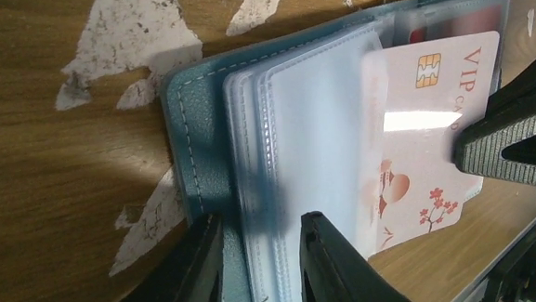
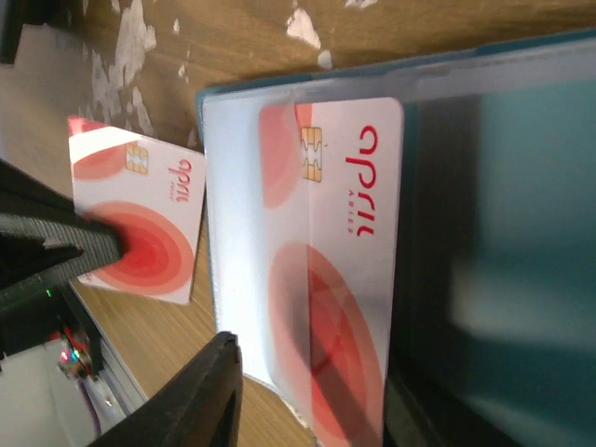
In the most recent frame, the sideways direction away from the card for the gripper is right.
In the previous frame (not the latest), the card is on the right.
